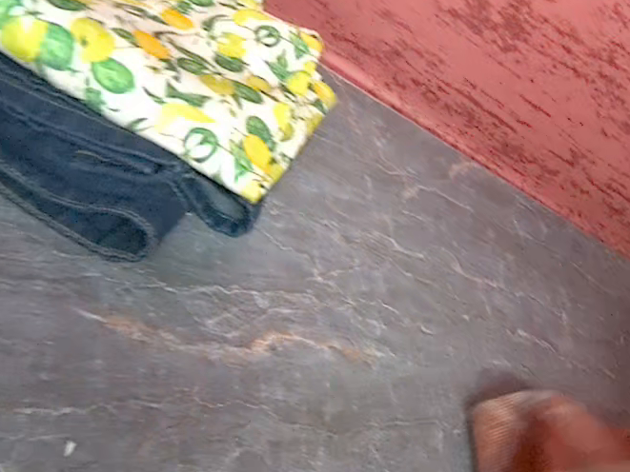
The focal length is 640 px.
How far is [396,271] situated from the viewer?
47.0 cm

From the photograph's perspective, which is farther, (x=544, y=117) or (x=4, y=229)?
(x=544, y=117)

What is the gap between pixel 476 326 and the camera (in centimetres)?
47.5

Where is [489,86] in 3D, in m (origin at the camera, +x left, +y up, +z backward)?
(-0.162, 0.129, -0.573)

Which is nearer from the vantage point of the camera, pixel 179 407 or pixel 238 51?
pixel 179 407

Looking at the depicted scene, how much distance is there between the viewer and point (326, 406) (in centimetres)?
38.0

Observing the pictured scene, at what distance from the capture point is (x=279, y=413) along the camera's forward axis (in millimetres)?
365

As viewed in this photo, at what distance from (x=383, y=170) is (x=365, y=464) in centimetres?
23.4

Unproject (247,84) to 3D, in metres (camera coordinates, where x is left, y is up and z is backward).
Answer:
(0.039, 0.088, -0.402)

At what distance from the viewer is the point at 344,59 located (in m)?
0.595

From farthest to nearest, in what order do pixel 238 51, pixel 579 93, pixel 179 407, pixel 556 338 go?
1. pixel 579 93
2. pixel 556 338
3. pixel 238 51
4. pixel 179 407

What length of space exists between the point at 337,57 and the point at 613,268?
12.89 inches

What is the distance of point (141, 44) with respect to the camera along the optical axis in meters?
0.369

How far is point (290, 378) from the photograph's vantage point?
381 millimetres

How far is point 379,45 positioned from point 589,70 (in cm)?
18.7

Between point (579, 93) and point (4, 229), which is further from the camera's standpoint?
point (579, 93)

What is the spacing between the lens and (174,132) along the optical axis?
1.132ft

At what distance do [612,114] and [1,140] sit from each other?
0.483 meters

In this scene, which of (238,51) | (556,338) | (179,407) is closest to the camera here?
(179,407)

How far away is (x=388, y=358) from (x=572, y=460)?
12.6 centimetres

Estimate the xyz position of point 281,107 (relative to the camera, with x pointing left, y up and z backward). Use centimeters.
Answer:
(1.8, 7.5, -39.9)

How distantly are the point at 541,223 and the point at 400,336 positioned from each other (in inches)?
9.18

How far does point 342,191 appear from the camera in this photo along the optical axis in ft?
1.609
